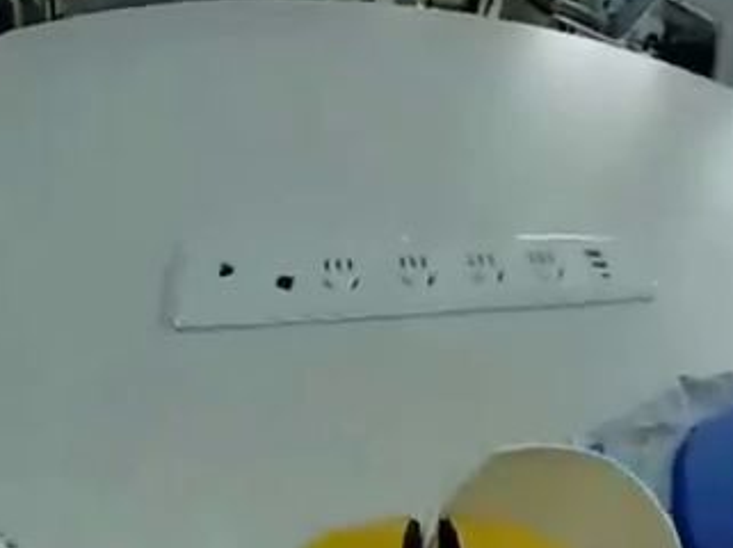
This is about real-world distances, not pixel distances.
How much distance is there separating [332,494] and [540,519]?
105 mm

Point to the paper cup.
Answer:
(572, 537)

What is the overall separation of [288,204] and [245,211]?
3.0cm

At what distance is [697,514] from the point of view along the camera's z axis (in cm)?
16.5

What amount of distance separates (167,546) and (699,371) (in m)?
0.30

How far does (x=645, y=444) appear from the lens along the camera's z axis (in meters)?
0.20

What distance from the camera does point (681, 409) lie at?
212mm

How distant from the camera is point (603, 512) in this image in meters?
0.12

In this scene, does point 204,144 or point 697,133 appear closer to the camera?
point 204,144

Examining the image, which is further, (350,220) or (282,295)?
(350,220)

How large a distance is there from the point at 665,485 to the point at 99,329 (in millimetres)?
308

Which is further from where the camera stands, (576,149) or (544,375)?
(576,149)

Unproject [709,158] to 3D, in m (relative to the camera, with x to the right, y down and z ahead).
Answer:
(0.366, -0.132, 0.423)

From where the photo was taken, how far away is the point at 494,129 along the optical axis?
0.41 metres

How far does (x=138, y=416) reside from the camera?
21.7 cm

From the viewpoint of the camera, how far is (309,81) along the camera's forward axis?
454 millimetres

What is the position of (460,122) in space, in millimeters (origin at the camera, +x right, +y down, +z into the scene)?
(80, -135, 412)

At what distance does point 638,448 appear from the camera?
0.20 metres
